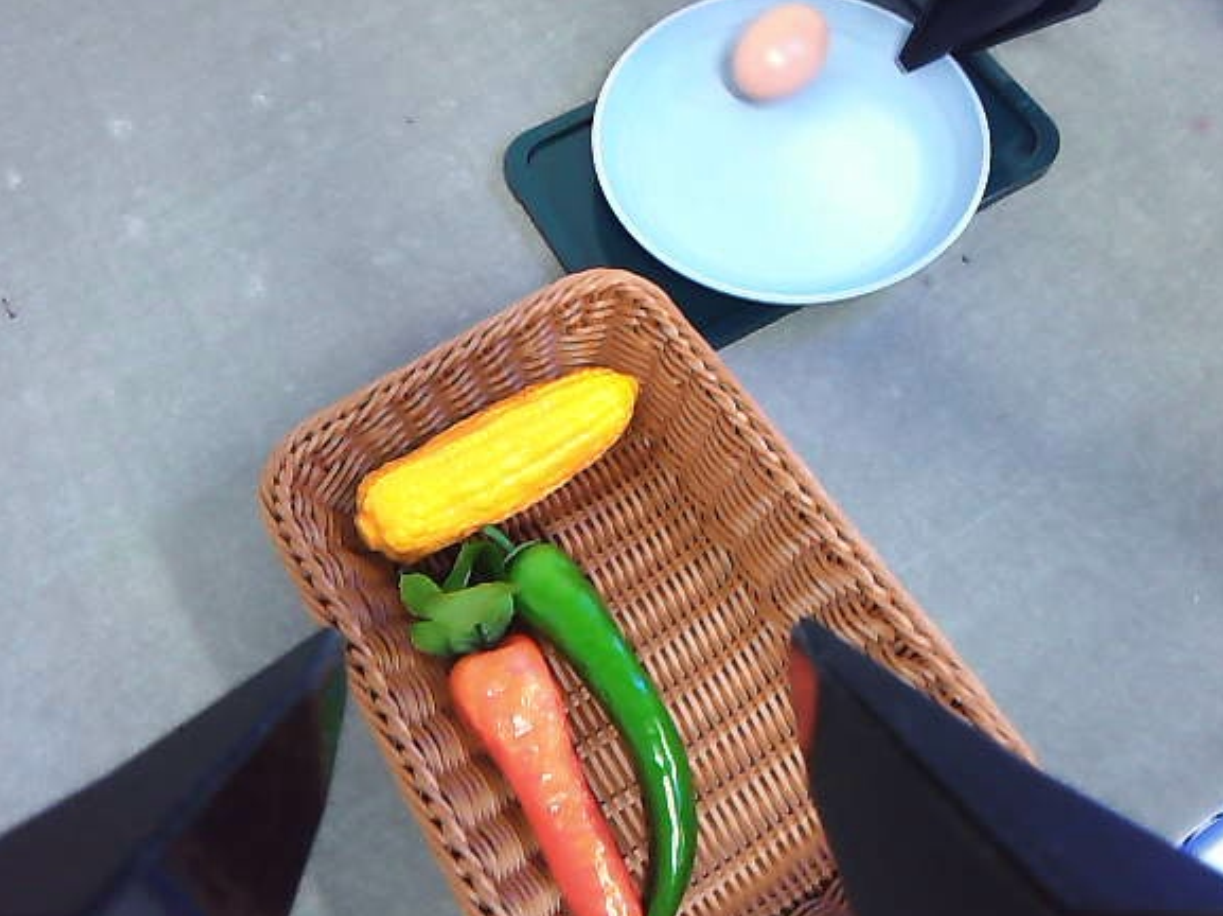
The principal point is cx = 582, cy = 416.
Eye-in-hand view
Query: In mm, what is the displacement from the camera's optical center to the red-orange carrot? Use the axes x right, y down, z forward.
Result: (-30, 107, 375)
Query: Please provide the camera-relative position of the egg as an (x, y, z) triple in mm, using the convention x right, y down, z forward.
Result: (106, -194, 525)
